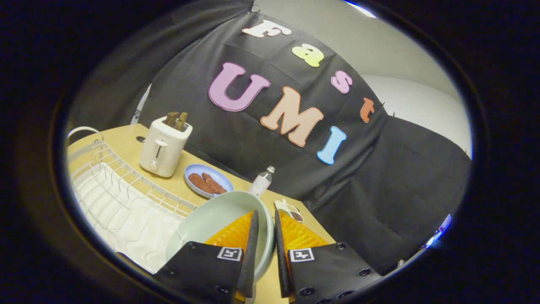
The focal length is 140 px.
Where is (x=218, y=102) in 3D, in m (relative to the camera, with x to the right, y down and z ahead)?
(-0.317, -0.368, 0.709)

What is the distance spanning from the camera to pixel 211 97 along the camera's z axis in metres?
0.688

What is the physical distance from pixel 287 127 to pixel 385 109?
1.295 metres

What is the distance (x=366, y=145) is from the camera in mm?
1071

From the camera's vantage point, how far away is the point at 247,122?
2.594ft

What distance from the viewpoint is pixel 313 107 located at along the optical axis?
0.874 metres

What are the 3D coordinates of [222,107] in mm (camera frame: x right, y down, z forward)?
(-292, -333, 726)

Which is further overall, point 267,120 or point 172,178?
point 267,120

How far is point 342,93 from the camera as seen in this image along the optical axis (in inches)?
35.56

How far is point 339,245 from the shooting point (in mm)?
61

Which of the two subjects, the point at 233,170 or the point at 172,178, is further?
the point at 233,170

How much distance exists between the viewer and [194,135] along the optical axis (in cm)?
72.5

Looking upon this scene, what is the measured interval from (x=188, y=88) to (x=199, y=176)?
0.615 meters

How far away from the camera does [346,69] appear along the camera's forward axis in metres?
0.849

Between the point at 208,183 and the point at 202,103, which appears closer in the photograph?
the point at 208,183

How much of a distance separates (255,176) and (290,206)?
327 mm

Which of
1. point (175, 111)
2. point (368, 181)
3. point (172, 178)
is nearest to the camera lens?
point (172, 178)

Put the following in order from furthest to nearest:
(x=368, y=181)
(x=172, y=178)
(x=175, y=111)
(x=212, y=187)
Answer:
(x=368, y=181)
(x=175, y=111)
(x=212, y=187)
(x=172, y=178)

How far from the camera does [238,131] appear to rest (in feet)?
2.597

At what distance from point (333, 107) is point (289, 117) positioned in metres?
0.388

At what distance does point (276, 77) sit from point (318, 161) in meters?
0.744

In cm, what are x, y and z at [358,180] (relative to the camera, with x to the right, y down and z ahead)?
(78.7, 24.1, 107.6)

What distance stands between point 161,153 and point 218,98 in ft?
1.778
